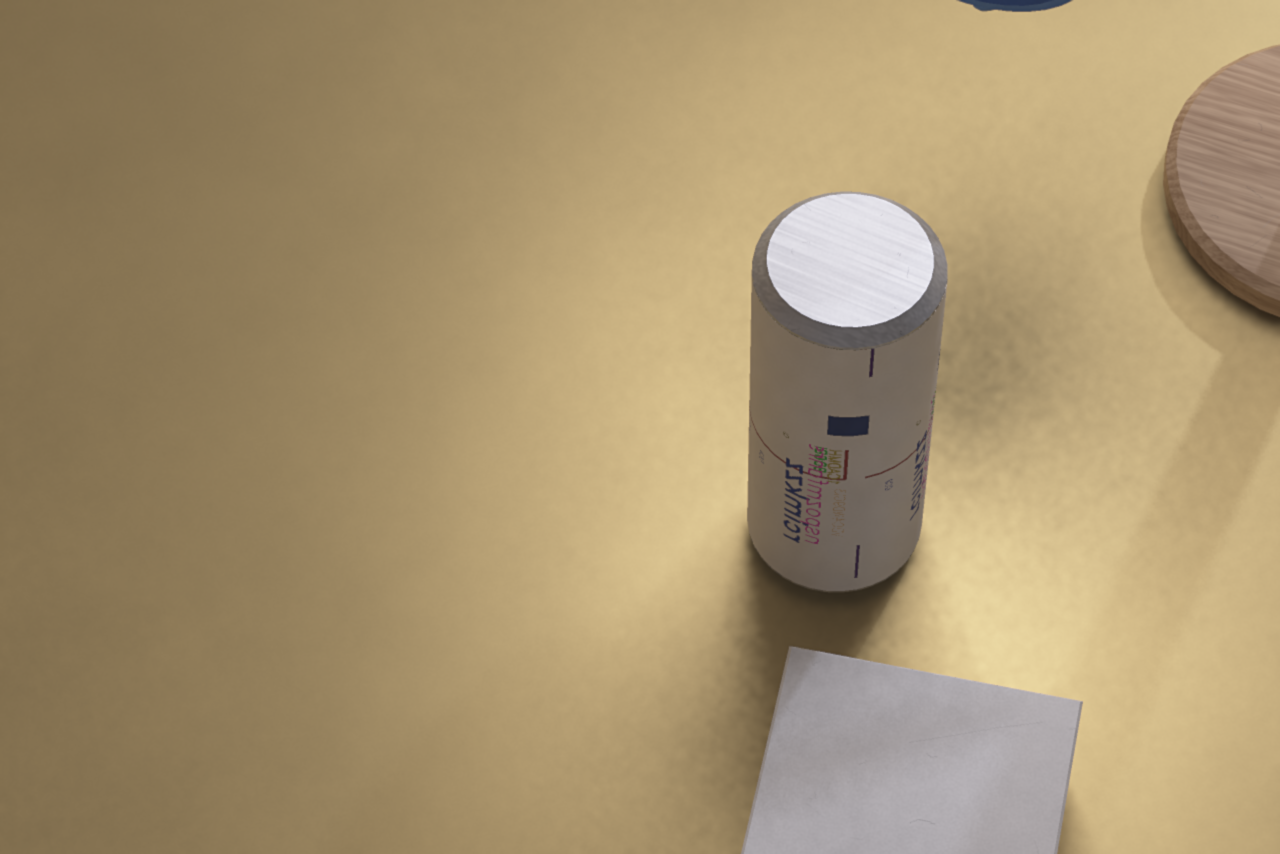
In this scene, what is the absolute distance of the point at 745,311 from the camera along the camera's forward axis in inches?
39.74

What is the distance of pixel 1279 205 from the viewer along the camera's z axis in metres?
1.012

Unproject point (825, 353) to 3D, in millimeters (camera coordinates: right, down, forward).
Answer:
(50, -20, 845)

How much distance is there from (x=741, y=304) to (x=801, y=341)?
0.167 metres

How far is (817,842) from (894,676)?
0.184ft

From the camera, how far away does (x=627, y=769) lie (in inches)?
36.14

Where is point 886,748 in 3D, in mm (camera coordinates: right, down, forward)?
(68, 88, 868)

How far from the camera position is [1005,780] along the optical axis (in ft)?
2.828

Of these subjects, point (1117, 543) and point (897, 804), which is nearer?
point (897, 804)

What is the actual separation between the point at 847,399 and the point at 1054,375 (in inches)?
5.97

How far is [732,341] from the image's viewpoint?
1003mm

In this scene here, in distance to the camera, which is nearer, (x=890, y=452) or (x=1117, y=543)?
(x=890, y=452)

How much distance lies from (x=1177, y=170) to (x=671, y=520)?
8.10 inches

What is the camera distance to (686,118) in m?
1.055

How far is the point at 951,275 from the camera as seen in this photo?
1.016m

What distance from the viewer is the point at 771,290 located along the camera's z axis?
849 mm

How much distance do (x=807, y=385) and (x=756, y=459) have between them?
0.060 metres

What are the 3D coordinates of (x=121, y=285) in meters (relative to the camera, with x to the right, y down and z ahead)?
(-0.167, -0.046, 1.020)

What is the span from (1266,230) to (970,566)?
0.154 m

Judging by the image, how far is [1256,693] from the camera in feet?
3.046

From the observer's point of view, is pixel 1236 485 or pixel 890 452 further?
pixel 1236 485
